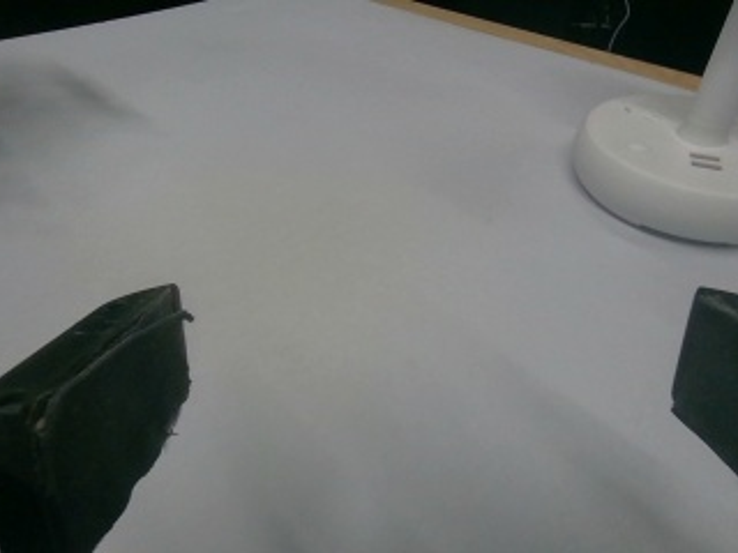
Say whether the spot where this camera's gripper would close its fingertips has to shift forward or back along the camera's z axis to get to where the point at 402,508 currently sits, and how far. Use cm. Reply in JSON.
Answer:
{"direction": "forward", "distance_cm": 3.4}

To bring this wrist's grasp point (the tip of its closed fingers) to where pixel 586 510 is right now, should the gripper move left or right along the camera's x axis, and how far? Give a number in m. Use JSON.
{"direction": "right", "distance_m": 0.053}

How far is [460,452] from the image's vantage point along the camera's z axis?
0.520ft

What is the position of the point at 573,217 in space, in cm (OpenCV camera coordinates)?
(10.4, -3.0, 25.3)

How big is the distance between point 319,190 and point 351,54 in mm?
216

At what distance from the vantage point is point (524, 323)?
0.654 feet

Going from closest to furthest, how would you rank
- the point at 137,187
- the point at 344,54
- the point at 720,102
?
1. the point at 720,102
2. the point at 137,187
3. the point at 344,54

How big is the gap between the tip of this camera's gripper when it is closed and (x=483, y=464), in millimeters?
72

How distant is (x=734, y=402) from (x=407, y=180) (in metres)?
0.221

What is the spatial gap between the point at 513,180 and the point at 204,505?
0.726ft

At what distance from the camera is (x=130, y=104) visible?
1.169 ft

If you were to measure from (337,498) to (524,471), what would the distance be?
0.190 ft

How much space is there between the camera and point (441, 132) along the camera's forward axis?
12.72 inches

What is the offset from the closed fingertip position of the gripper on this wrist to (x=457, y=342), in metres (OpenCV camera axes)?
(0.023, 0.019, 0.081)

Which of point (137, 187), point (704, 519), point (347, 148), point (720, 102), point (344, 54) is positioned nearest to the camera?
point (704, 519)

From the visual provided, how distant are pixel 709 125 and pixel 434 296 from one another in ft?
0.543

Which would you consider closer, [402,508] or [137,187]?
[402,508]

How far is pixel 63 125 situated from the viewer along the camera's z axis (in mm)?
331

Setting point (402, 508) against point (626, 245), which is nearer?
point (402, 508)

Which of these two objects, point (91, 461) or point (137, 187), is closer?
point (91, 461)

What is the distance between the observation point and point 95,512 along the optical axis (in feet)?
0.210

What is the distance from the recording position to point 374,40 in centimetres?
46.0

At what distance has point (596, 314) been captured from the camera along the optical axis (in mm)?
202

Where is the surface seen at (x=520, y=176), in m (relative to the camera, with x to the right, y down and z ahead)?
(0.086, -0.057, 0.283)

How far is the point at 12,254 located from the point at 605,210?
0.290 meters

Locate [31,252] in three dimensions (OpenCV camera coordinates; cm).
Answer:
(-15.8, -1.1, 23.5)

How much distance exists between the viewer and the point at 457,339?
194 mm
